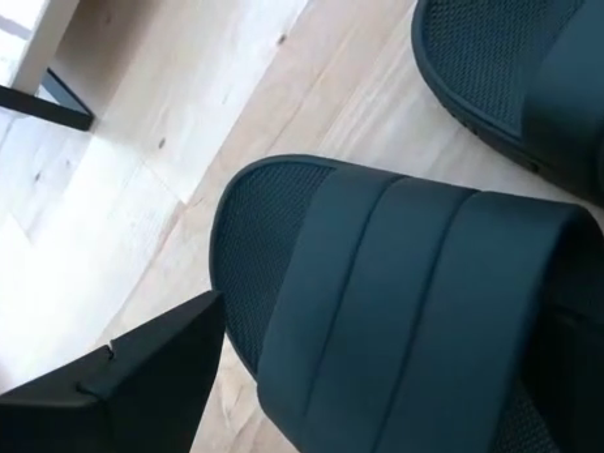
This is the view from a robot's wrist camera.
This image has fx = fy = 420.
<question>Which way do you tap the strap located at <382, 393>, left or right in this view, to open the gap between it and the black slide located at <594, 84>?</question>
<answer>left</answer>
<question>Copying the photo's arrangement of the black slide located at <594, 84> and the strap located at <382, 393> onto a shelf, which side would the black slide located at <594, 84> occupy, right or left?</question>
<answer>right</answer>
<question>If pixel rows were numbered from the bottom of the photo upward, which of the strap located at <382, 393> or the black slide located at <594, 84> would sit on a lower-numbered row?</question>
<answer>the strap</answer>
